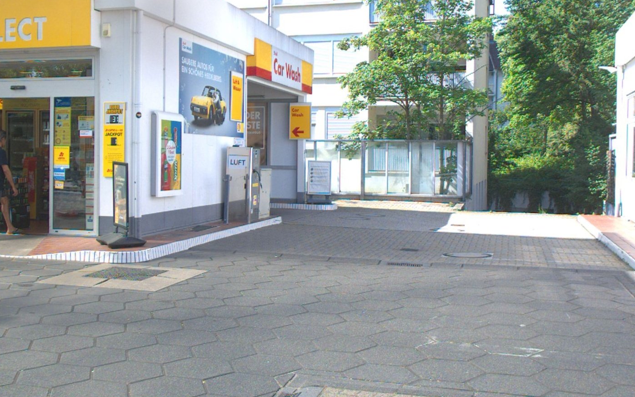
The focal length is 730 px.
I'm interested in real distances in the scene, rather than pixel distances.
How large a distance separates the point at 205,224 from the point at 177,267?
4199 millimetres

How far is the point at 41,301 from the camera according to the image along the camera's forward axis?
737cm

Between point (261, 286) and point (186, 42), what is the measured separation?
620 centimetres

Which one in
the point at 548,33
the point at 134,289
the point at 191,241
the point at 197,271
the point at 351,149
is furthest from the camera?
the point at 548,33

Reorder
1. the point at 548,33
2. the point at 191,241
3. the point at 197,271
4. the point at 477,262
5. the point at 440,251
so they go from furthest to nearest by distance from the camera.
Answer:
the point at 548,33, the point at 440,251, the point at 191,241, the point at 477,262, the point at 197,271

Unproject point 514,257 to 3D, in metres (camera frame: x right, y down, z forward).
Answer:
(2.96, 0.85, 11.21)

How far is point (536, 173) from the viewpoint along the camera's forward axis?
37.5m

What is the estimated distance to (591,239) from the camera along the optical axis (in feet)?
46.1

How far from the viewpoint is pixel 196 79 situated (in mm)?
13486

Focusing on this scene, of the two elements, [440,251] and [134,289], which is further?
[440,251]

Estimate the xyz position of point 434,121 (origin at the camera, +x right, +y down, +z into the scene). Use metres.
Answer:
(4.65, -2.93, 29.19)

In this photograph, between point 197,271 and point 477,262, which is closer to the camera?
point 197,271

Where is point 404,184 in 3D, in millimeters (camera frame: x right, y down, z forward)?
(3005, -471, 25634)

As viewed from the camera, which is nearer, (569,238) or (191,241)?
(191,241)

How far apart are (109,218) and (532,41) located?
1192 inches

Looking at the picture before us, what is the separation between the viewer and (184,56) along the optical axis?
42.5 feet

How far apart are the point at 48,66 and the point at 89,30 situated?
118 inches

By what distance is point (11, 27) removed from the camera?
36.8 ft

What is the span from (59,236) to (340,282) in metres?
5.21

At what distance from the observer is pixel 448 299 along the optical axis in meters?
7.71

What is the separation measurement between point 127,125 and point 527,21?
1224 inches

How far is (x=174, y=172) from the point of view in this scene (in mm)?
12396

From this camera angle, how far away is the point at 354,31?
93.7 feet
